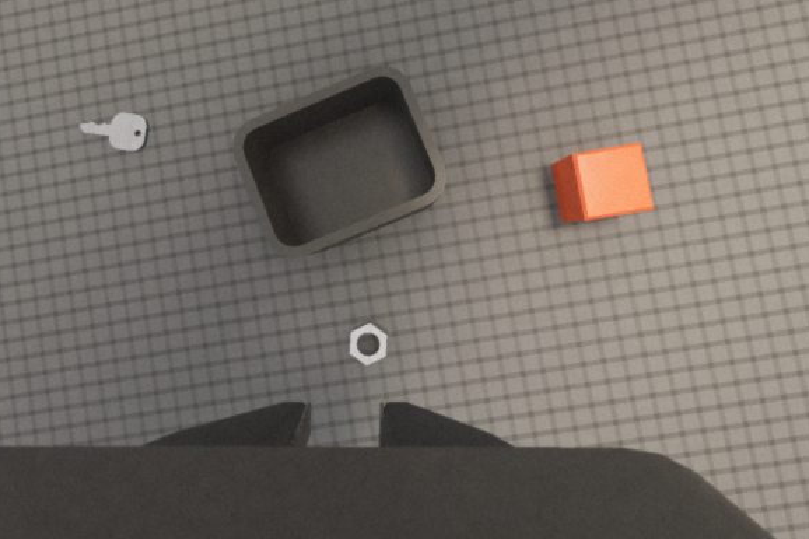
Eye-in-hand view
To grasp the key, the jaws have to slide left.
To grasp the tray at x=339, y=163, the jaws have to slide left.
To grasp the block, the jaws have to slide right.
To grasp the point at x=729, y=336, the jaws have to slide right.
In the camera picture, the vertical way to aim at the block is up.
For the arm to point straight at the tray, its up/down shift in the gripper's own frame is 77 mm up.
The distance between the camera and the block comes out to 189 mm.
